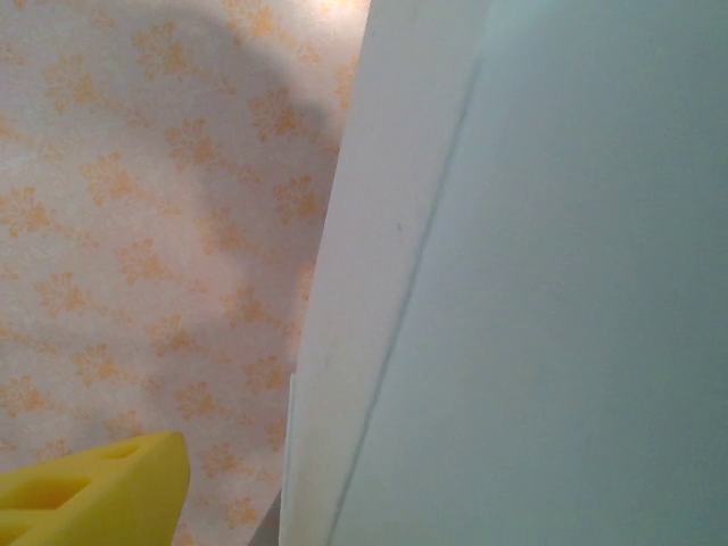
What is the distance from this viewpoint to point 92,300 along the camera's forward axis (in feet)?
1.66

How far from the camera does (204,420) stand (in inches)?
22.56

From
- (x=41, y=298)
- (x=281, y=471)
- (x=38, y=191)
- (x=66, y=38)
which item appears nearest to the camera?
(x=66, y=38)

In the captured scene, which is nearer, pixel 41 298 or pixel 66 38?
pixel 66 38

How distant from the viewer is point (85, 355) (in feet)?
1.72

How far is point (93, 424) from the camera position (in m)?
0.55

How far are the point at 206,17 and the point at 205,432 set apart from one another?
483 millimetres

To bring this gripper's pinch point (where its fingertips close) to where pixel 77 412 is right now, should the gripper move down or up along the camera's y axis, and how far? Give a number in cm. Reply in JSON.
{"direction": "down", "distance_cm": 13.5}

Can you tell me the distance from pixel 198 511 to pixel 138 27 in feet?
1.96

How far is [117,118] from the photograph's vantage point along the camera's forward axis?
0.45 meters

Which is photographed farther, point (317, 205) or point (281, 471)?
point (281, 471)

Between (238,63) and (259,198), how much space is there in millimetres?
139

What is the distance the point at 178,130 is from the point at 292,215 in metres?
0.15

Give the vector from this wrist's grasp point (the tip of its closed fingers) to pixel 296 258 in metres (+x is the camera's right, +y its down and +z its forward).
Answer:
(-0.074, -0.053, 0.432)

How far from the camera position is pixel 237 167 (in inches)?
19.07

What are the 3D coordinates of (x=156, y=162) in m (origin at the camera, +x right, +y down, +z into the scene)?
(-0.213, -0.118, 0.470)

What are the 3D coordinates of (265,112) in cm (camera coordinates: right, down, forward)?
(-9.8, -17.1, 47.1)

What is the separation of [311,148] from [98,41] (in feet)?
0.74

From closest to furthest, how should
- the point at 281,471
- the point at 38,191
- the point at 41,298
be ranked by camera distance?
the point at 38,191
the point at 41,298
the point at 281,471

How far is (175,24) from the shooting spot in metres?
0.43

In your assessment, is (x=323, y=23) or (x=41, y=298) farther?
(x=41, y=298)

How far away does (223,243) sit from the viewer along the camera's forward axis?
1.665ft

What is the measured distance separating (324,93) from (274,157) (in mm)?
86

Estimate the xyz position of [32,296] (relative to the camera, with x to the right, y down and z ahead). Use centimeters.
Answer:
(-36.2, 2.5, 49.2)

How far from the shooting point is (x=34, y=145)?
446 millimetres

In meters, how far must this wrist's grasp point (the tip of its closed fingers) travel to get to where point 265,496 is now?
0.61
